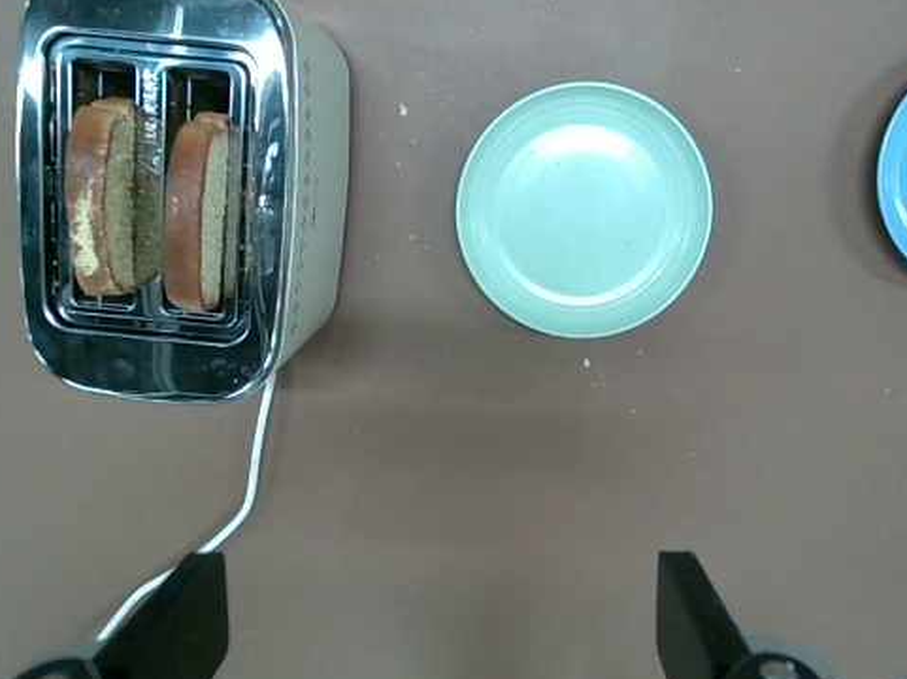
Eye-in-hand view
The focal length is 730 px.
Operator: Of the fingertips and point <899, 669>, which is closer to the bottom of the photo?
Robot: point <899, 669>
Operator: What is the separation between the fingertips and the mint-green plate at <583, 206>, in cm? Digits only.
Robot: 44.5
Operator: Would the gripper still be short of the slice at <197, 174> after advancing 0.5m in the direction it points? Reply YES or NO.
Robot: NO
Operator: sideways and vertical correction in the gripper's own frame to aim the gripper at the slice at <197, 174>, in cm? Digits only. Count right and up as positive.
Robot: -13.9, 10.3
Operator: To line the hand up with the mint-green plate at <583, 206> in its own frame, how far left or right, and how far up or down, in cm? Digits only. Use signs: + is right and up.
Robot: 8.3, 9.2
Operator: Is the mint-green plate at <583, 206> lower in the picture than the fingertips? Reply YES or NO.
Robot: NO
